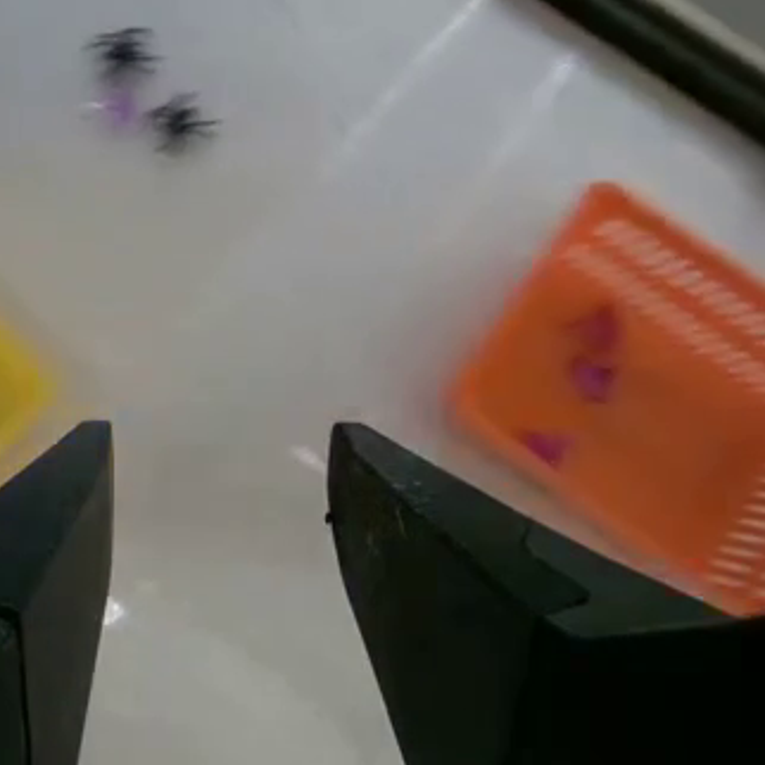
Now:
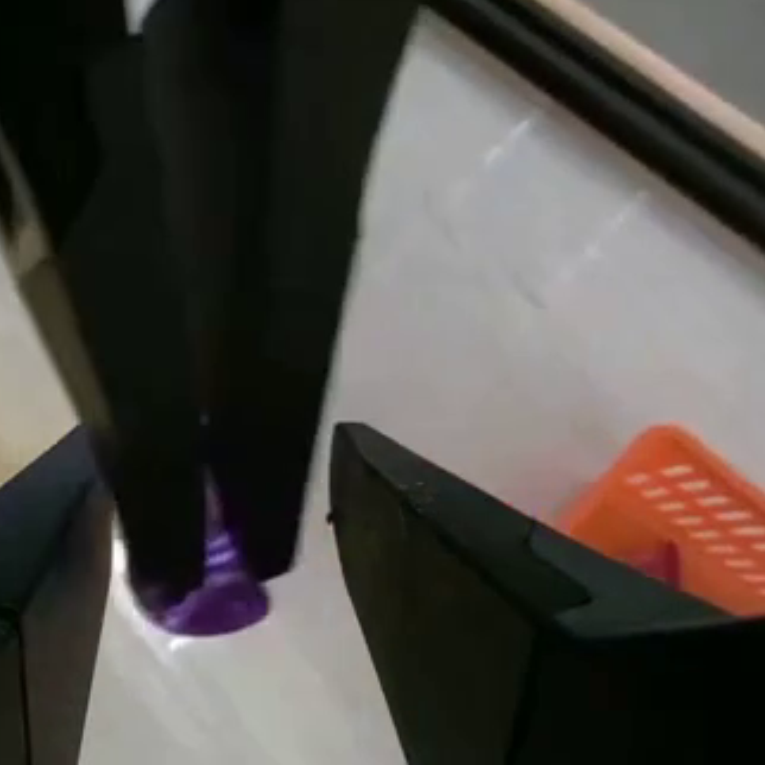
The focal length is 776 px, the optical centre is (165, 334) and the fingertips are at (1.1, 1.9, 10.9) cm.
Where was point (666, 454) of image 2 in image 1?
[604, 211]
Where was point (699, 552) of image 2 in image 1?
[638, 308]
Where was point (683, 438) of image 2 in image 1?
[618, 193]
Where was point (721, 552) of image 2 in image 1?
[658, 305]
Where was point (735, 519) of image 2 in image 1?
[669, 268]
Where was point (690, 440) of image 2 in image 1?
[624, 195]
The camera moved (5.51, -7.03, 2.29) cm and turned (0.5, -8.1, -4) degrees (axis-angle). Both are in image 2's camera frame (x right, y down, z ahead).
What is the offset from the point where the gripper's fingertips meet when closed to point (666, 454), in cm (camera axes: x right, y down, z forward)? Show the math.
In image 1: (604, 211)
Lens distortion: small
Corrected for the turn = (604, 211) rotated by (-0.5, 8.1, 4) degrees = (770, 244)
Parallax in y = 244 - 454 = -210 px
Pixels from centre = 244 - 334 = -90 px
Depth = (focal length × move down - pixels from centre × move ahead) / parallax = (776 × (-7.03) - (-90) × 2.29) / (-210) = (-5455.28 - (-206.1)) / (-210) = -5249.18 / (-210) = 25.0 cm
Right of the camera ≈ 16.3 cm
Down from the camera ≈ 3.9 cm
From the fingertips = (right, down, depth) - fingertips = (16.3, 3.9, 25.0) - (1.1, 1.9, 10.9) = (15.2, 2.0, 14.1) cm
Would the fingertips close on that exact spot? no
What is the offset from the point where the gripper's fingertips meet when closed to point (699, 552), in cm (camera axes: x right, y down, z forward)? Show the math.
In image 1: (638, 308)
Lens distortion: small
Corrected for the turn = (638, 308) rotated by (-0.5, 8.1, 4) degrees = (804, 353)
Parallax in y = 353 - 552 = -199 px
Pixels from centre = 353 - 334 = 19 px
Depth = (focal length × move down - pixels from centre × move ahead) / parallax = (776 × (-7.03) - 19 × 2.29) / (-199) = (-5455.28 - 43.51) / (-199) = -5498.79 / (-199) = 27.6 cm
Right of the camera ≈ 19.3 cm
Down from the camera ≈ 7.9 cm
From the fingertips = (right, down, depth) - fingertips = (19.3, 7.9, 27.6) - (1.1, 1.9, 10.9) = (18.2, 6.0, 16.7) cm
Would the fingertips close on that exact spot? no
